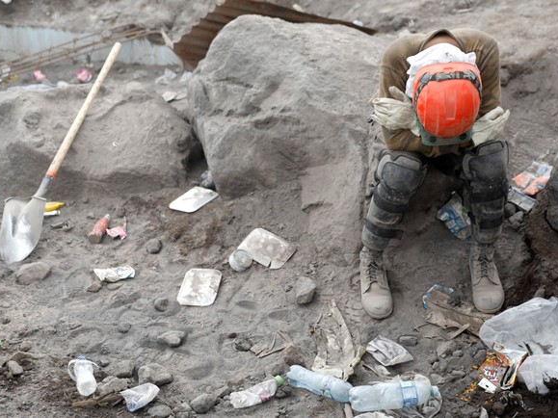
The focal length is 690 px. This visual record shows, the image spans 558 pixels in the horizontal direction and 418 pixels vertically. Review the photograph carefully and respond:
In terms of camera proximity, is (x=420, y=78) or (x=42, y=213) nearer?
(x=420, y=78)

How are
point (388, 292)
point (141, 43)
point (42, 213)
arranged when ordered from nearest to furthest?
point (388, 292), point (42, 213), point (141, 43)

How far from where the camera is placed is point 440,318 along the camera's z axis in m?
3.65

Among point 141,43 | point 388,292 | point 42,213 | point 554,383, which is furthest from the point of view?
point 141,43

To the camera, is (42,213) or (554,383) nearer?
(554,383)

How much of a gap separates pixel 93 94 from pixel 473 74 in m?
3.21

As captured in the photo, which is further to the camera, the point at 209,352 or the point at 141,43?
the point at 141,43

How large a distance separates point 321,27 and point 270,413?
9.92 feet

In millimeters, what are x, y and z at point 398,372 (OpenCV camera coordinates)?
(591, 808, 3426)

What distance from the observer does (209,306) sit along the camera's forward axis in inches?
156

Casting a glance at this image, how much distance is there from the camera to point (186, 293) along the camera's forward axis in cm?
404

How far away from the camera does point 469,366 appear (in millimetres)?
3396

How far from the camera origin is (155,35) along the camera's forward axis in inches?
285

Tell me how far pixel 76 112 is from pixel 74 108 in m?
0.06

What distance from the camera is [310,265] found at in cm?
410

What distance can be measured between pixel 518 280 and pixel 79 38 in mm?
5487

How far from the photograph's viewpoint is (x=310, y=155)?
4.45 m

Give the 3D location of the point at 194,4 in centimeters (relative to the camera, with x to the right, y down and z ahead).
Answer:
(-91, -219, 738)

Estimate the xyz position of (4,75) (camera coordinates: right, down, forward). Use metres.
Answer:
(-2.78, -1.35, 6.97)

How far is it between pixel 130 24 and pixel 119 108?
2.28 meters

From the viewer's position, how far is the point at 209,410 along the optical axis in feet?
10.6

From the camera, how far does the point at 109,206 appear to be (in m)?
4.92

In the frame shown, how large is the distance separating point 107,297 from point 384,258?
1628 millimetres
